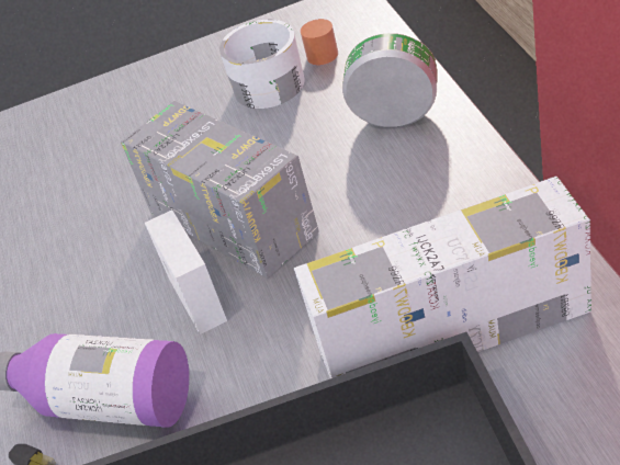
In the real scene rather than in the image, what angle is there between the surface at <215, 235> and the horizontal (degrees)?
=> 90
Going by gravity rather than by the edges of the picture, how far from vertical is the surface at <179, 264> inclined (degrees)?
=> 90
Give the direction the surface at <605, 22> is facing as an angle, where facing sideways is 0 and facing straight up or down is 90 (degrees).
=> 0
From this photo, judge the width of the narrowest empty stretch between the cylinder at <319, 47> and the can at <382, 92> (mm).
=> 93
